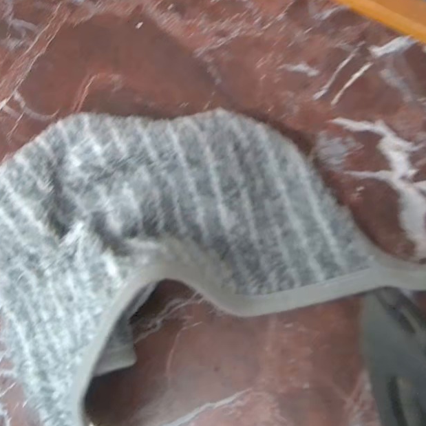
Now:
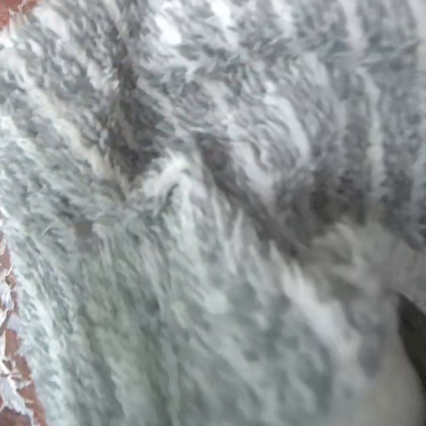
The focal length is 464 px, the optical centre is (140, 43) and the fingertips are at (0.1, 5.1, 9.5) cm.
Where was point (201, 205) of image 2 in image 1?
[89, 242]
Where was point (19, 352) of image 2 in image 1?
out of view
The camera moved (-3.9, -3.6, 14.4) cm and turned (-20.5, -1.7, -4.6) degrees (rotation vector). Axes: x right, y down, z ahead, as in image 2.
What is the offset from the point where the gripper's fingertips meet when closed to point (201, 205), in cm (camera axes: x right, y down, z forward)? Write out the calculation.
Same point in image 1: (89, 242)
Lens distortion: small, but non-square pixels can throw off triangulation
Depth ≈ 11.0 cm
Right of the camera ≈ 1.5 cm
Down from the camera ≈ 3.6 cm
From the fingertips = (right, down, depth) - fingertips = (1.5, 3.6, 11.0) - (0.1, 5.1, 9.5) = (1.4, -1.5, 1.5) cm
Between the fingers? no
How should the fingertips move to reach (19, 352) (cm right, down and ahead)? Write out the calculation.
Same point in image 1: out of view, so can't triangulate
Depth ≈ 16.1 cm
Right of the camera ≈ -4.2 cm
Down from the camera ≈ 10.0 cm
From the fingertips = (right, down, depth) - fingertips = (-4.2, 10.0, 16.1) - (0.1, 5.1, 9.5) = (-4.3, 4.9, 6.6) cm
Between the fingers? no
